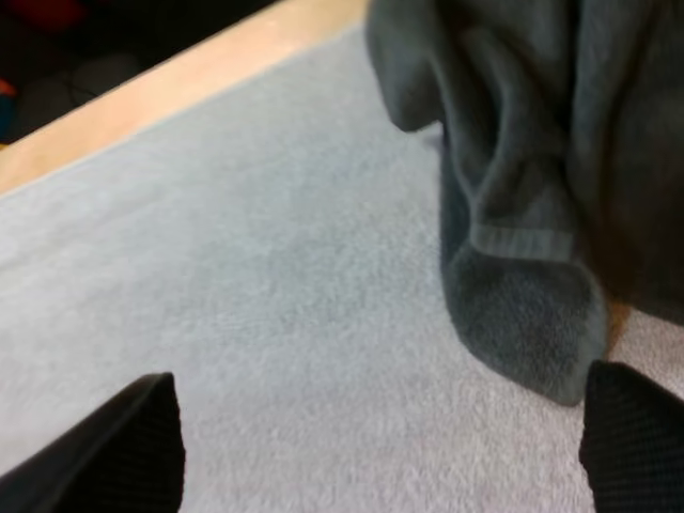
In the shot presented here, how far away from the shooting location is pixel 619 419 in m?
0.095

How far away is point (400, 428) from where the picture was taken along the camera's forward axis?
353 millimetres

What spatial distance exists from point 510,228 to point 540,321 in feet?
0.156

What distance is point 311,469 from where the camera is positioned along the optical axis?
375 mm

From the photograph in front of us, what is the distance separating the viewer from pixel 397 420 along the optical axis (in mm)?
355

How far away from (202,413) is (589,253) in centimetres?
26.6

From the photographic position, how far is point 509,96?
1.031 ft

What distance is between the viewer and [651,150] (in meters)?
0.310

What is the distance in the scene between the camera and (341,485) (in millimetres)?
362

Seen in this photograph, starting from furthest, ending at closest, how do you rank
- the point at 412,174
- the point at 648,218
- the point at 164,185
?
the point at 164,185 → the point at 412,174 → the point at 648,218

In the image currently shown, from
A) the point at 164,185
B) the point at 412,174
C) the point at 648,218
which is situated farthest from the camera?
the point at 164,185

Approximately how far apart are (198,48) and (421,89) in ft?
0.938

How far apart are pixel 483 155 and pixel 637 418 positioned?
24.3 centimetres

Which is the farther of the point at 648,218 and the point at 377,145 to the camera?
the point at 377,145

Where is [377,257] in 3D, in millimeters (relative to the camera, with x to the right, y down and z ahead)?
(17, -6, 394)

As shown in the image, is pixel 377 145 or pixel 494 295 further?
pixel 377 145

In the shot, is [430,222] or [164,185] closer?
[430,222]

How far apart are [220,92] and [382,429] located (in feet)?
1.004

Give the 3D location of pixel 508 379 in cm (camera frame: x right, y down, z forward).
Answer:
(8.0, 5.7, 33.0)

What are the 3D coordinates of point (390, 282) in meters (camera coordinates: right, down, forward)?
(0.024, 0.010, 0.383)

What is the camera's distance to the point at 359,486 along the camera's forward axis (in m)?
0.356

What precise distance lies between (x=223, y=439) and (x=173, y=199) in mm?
200

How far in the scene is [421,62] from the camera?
33.4 centimetres
